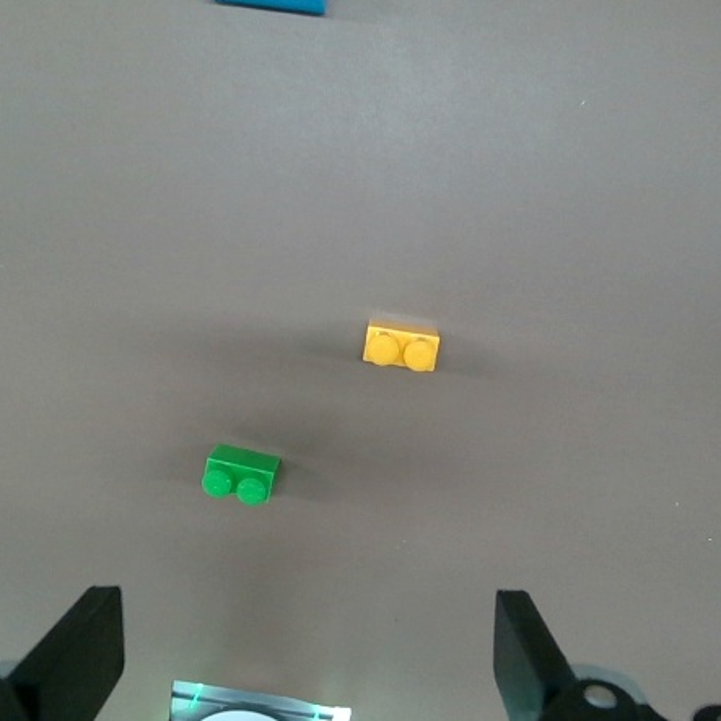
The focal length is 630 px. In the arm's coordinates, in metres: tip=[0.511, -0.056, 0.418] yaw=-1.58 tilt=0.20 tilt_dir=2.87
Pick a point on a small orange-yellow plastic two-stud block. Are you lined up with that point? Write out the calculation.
Small orange-yellow plastic two-stud block: at (391, 342)
Spot straight below the gripper: (363, 304)
Offset right in the picture ≈ 0.025 m
Offset up in the picture ≈ -0.027 m
Picture right, in the arm's axes = (cos(yaw), sin(yaw)) = (cos(-1.58), sin(-1.58)) = (-0.009, -1.000)
Picture up, in the arm's axes = (-sin(yaw), cos(yaw)) = (1.000, -0.009)
Move = offset right * picture right + offset up * picture up = 0.025 * (-0.009, -1.000) + (-0.027) * (1.000, -0.009) = (-0.027, -0.025) m
New position = tip + move = (0.511, -0.056) + (-0.027, -0.025) = (0.484, -0.081) m
Distance to move = sqrt((-0.027)^2 + (-0.025)^2) = 0.037 m
Lined up (within 0.02 m)? 0.037 >= 0.02, so no
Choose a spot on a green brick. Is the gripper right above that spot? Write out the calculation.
Green brick: at (243, 472)
Spot straight below the gripper: (363, 304)
Offset right in the picture ≈ -0.113 m
Offset up in the picture ≈ -0.149 m
Picture right, in the arm's axes = (cos(yaw), sin(yaw)) = (cos(-1.58), sin(-1.58)) = (-0.009, -1.000)
Picture up, in the arm's axes = (-sin(yaw), cos(yaw)) = (1.000, -0.009)
Move = offset right * picture right + offset up * picture up = -0.113 * (-0.009, -1.000) + (-0.149) * (1.000, -0.009) = (-0.148, 0.114) m
New position = tip + move = (0.511, -0.056) + (-0.148, 0.114) = (0.363, 0.058) m
Distance to move = sqrt((-0.148)^2 + 0.114^2) = 0.187 m
Lined up (within 0.02 m)? 0.187 >= 0.02, so no
